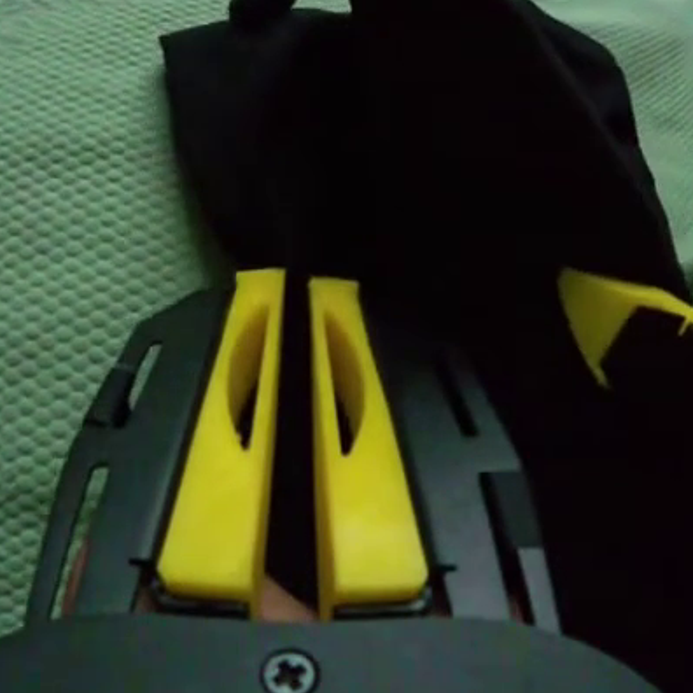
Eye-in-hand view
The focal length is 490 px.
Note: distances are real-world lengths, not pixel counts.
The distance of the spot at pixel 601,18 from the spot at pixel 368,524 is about 45.2 centimetres.
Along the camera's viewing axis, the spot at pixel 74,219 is 17.1 centimetres out.
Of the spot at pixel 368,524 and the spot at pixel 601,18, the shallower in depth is the spot at pixel 368,524.
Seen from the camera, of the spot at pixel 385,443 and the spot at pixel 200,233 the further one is the spot at pixel 200,233.
